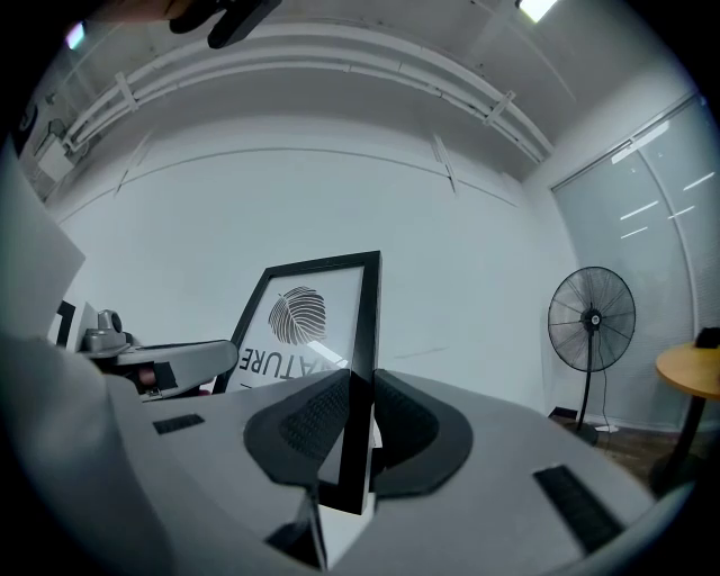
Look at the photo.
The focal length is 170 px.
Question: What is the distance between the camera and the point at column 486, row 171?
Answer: 125.3 cm.

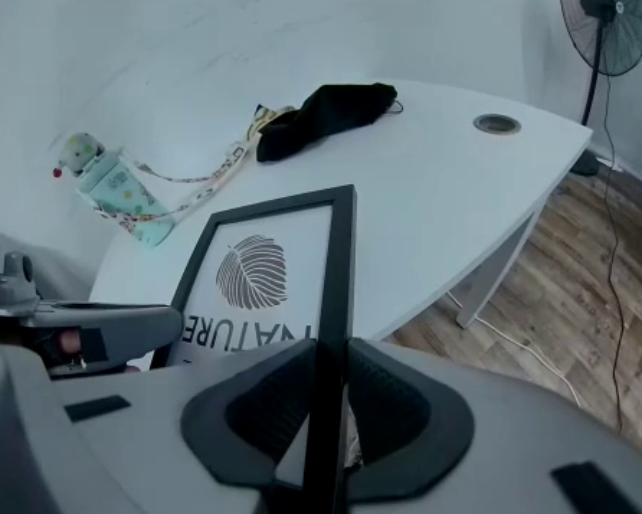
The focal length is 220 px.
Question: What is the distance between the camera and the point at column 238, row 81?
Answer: 42.6 cm.

